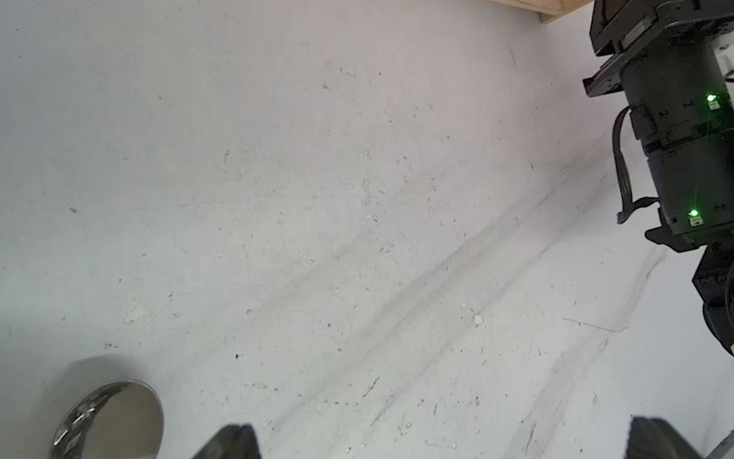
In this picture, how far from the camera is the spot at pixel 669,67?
25.0 cm.
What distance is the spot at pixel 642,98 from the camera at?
26.2 cm.
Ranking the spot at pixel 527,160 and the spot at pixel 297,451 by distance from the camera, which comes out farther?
The spot at pixel 527,160.
